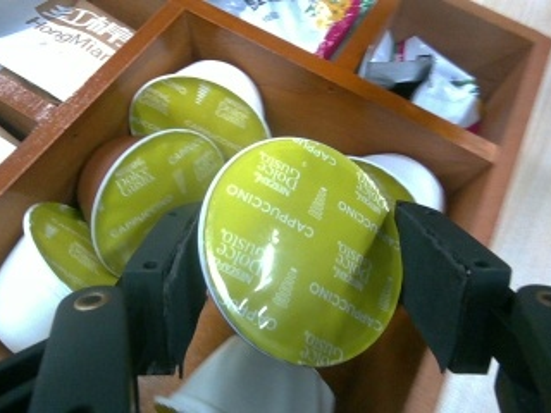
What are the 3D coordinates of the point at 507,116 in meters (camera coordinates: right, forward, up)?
(0.080, 0.130, 0.031)

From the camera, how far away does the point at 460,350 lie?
6.6cm

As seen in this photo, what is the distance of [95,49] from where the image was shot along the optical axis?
5.35 inches

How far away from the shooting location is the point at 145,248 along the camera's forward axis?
0.239 ft

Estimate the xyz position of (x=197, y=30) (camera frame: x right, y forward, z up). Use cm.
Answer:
(-3.0, 13.9, 6.6)

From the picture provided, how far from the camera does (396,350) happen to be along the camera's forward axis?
111 mm

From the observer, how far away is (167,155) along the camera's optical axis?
113mm

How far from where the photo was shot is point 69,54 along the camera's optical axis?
13.2 cm

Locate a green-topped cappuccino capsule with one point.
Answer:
(286, 233)

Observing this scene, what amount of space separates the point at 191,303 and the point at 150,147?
0.169ft

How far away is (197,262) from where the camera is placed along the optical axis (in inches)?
3.30

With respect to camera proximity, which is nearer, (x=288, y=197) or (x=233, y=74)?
(x=288, y=197)

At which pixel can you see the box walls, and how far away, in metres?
(286, 85), 0.139 metres

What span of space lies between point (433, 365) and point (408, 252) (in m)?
0.032

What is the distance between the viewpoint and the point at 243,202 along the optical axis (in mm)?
80

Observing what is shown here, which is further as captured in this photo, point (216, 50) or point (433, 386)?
point (216, 50)

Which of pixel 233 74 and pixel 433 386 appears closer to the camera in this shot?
pixel 433 386

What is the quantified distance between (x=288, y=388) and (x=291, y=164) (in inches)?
2.25
